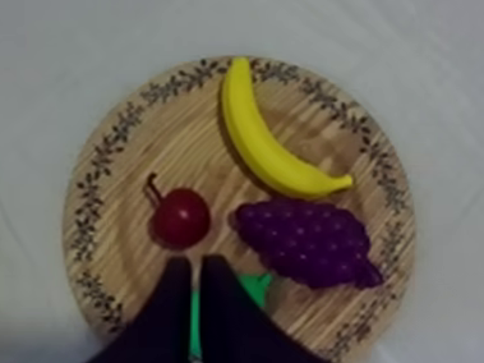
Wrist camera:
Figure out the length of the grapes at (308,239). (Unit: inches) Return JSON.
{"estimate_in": 4.6}
